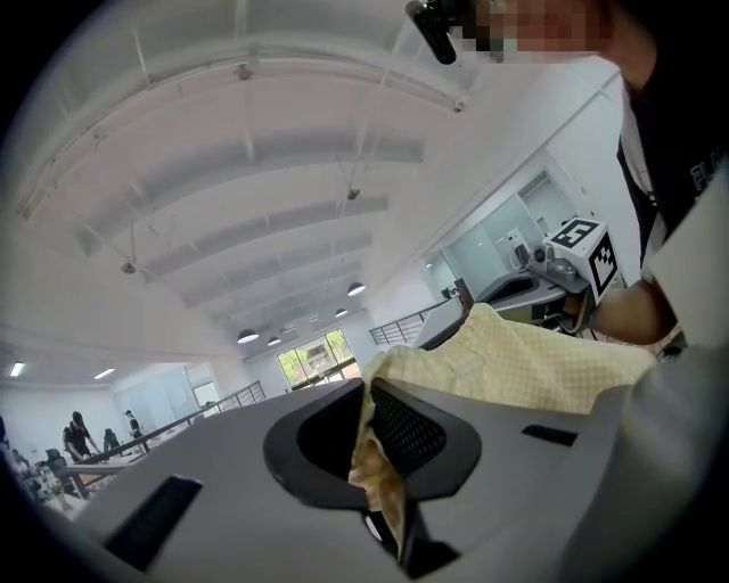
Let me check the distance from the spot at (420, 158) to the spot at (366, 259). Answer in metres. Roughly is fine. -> 4.1 metres.
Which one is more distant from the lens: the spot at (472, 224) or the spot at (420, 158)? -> The spot at (472, 224).
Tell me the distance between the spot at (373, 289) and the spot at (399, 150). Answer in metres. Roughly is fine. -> 5.1 metres.
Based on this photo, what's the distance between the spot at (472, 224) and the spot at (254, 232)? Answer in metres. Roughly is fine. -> 5.5 metres.
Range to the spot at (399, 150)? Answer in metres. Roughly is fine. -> 2.5 metres.
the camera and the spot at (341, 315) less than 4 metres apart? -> No.
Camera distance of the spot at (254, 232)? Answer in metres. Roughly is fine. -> 3.0 metres.
